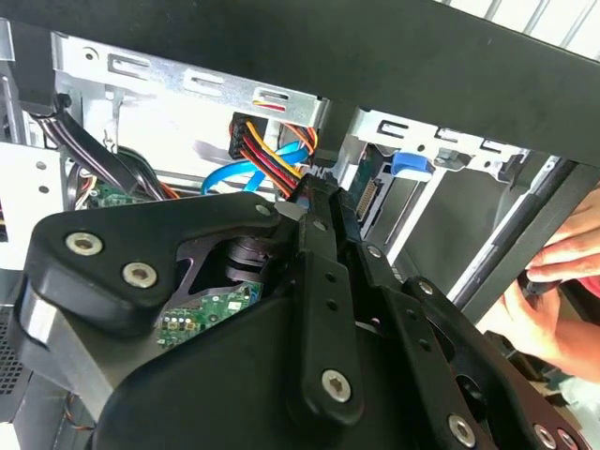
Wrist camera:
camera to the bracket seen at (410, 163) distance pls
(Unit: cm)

16.1cm

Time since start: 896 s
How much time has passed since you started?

It has been 896 seconds since I started.

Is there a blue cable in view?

Yes, there is a blue cable inside the case.

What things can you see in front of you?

I can see my black gripper, an open computer case with a metal frame, colored cables, green circuit boards and a person's hands.

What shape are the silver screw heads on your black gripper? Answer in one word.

Round

